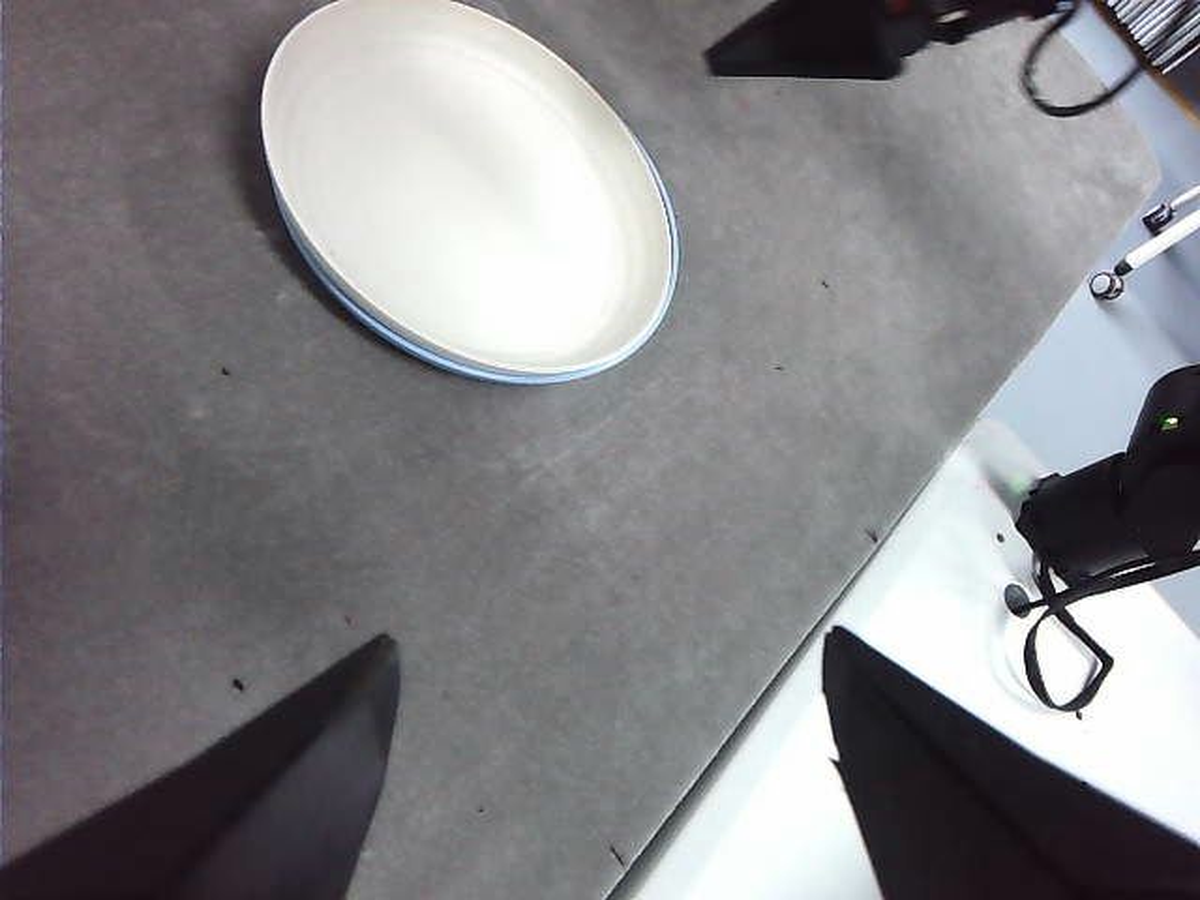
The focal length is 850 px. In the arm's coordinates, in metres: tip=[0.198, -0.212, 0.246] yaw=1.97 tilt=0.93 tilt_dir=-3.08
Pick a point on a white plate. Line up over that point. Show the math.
White plate: at (467, 179)
Where the gripper would land: (367, 815)
Error right in the image ≈ 0.009 m
Error up in the image ≈ 0.296 m
Image right, in the arm's axes = (cos(yaw), sin(yaw)) = (cos(1.97), sin(1.97)) = (-0.389, 0.921)
Image up, in the arm's axes = (-sin(yaw), cos(yaw)) = (-0.921, -0.389)
Move = error right × image right + error up × image up = 0.009 × (-0.389, 0.921) + 0.296 × (-0.921, -0.389) = (-0.276, -0.107) m
Target = tip + move = (0.198, -0.212) + (-0.276, -0.107) = (-0.078, -0.319) m
Distance to move = √((-0.276)² + (-0.107)²) = 0.296 m
Lined up before moving (within 0.02 m)? 0.296 ≥ 0.02, so no
